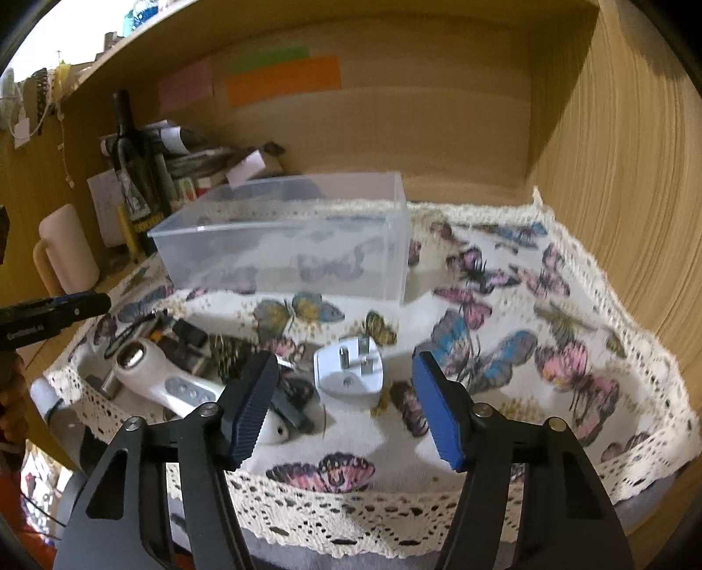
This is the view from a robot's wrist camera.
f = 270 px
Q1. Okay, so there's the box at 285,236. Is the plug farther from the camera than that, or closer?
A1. Closer.

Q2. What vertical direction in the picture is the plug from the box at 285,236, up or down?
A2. Down.

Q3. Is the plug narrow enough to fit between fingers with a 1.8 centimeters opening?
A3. No.

